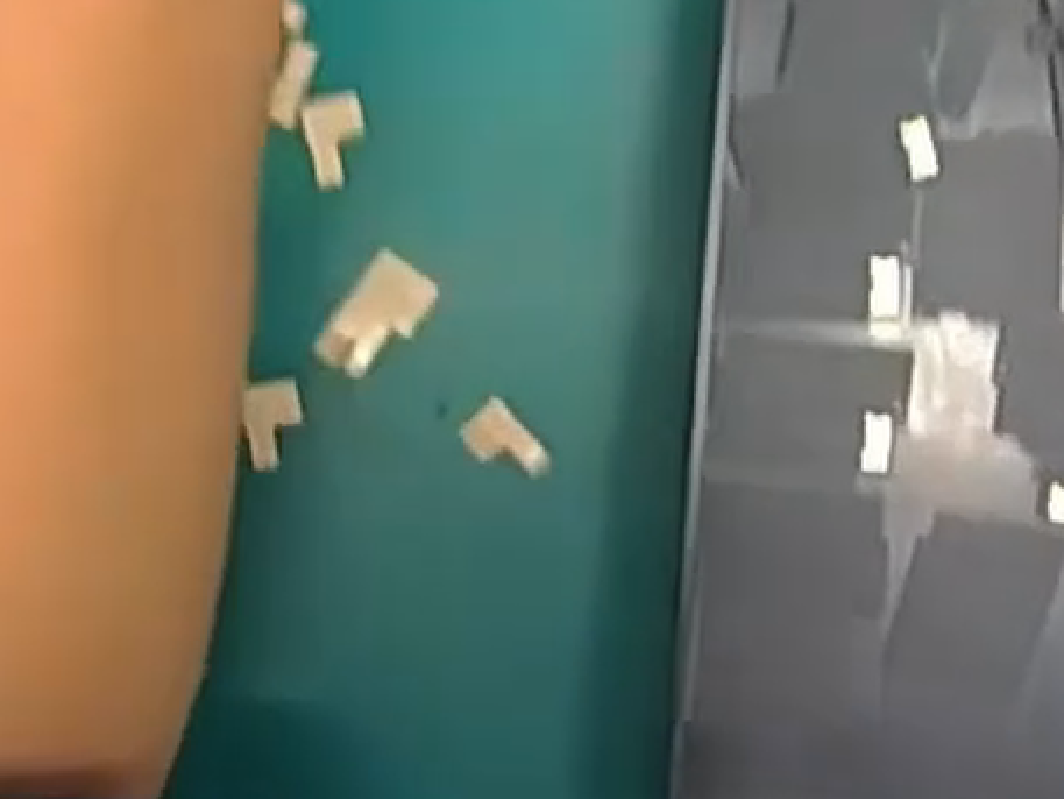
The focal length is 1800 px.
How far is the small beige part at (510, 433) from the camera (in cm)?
39.5
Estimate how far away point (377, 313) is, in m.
0.396
